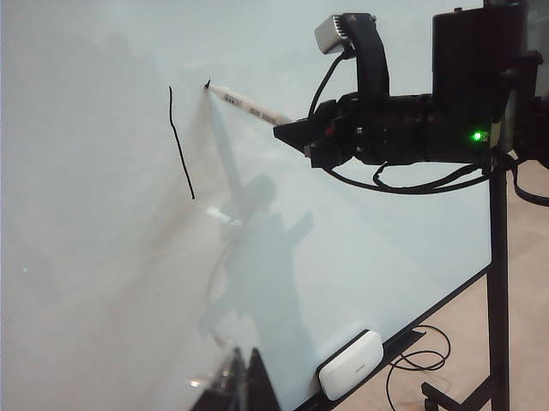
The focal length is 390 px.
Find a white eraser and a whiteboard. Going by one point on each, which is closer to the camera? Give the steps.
White eraser: at (349, 366), depth ≈ 63.2 cm
Whiteboard: at (129, 274), depth ≈ 43.7 cm
Comparison: 43.7 < 63.2
Closer to the camera: whiteboard
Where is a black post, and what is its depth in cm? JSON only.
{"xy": [496, 278], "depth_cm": 90.2}
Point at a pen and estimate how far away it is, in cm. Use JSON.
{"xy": [246, 104], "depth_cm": 47.3}
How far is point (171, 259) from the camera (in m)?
0.461
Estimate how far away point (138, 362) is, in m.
0.464
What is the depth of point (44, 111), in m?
0.363
